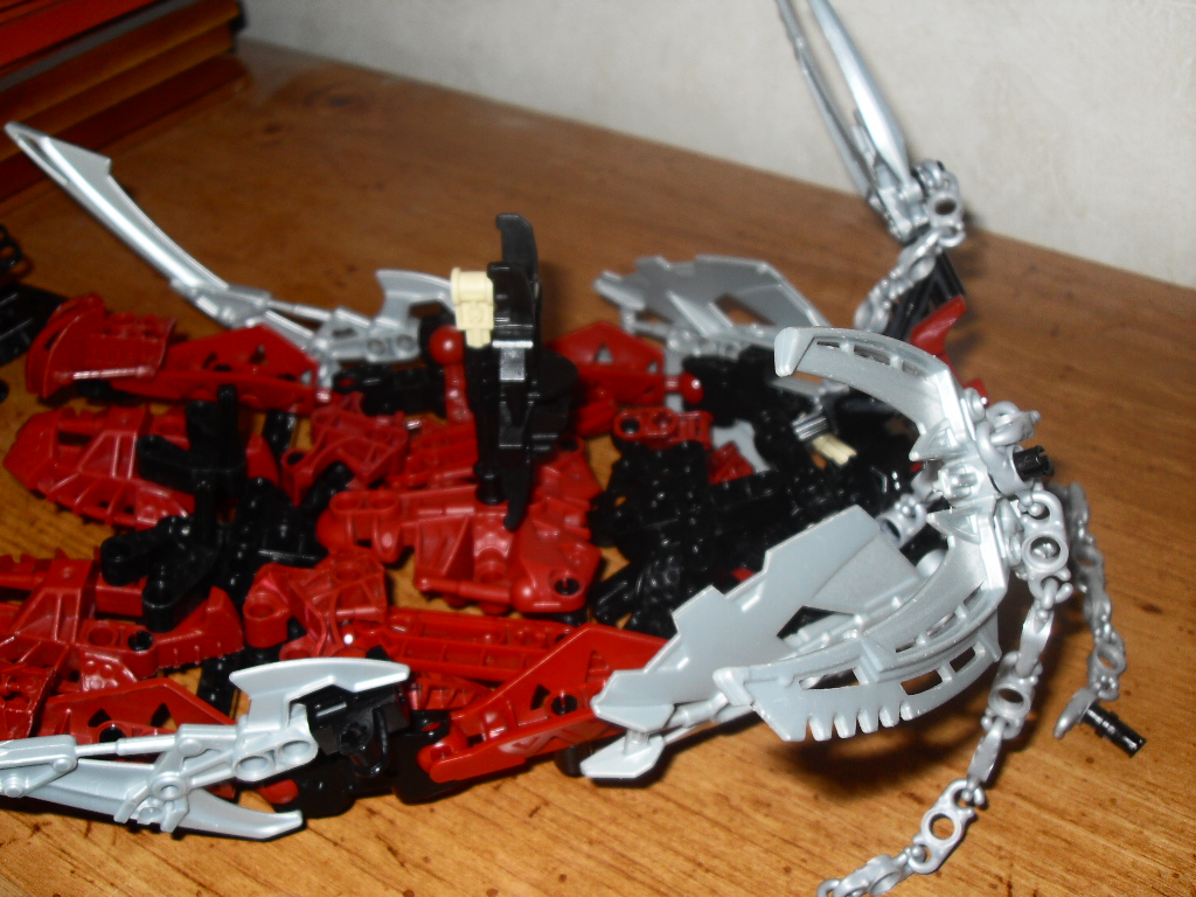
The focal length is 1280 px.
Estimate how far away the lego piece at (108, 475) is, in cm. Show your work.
Edges: (6, 466), (276, 466)
Real size ≈ 6.7 cm
Apparent size = 276 - 6 = 270 px
Distance from the camera = focal length * real size / apparent size = 1280 * 6.7 / 270 = 31.8 cm
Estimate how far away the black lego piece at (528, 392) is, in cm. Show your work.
Edges: (500, 214), (528, 504)
Real size ≈ 6.0 cm
Apparent size = sqrt((528 - 500)^2 + (504 - 214)^2) = 291 px
Distance from the camera = focal length * real size / apparent size = 1280 * 6.0 / 291 = 26.4 cm
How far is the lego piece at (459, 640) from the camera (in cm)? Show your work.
Edges: (342, 627), (555, 646)
Real size ≈ 4.5 cm
Apparent size = sqrt((555 - 342)^2 + (646 - 627)^2) = 214 px
Distance from the camera = focal length * real size / apparent size = 1280 * 4.5 / 214 = 26.9 cm
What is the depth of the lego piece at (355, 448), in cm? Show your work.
Edges: (280, 463), (408, 431)
Real size ≈ 3.2 cm
Apparent size = sqrt((408 - 280)^2 + (463 - 431)^2) = 132 px
Distance from the camera = focal length * real size / apparent size = 1280 * 3.2 / 132 = 31.0 cm
